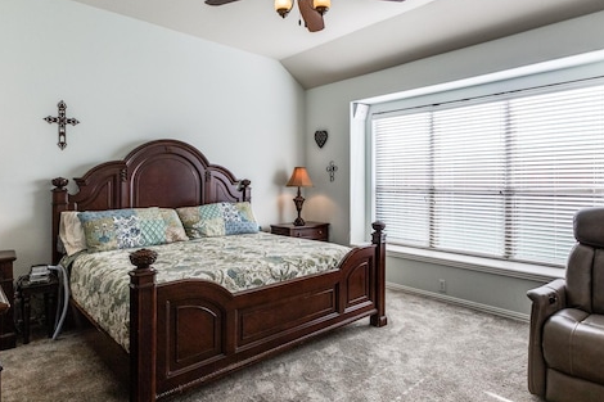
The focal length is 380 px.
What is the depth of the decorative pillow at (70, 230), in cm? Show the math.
Edge pixels: (66, 211), (73, 254)
Physical size: about 38.4 cm
Size in pixels = sqrt((73 - 66)^2 + (254 - 211)^2) = 44 px
Distance from the camera = focal length * physical size / size in pixels = 380 * 38.4 / 44 = 331.6 cm
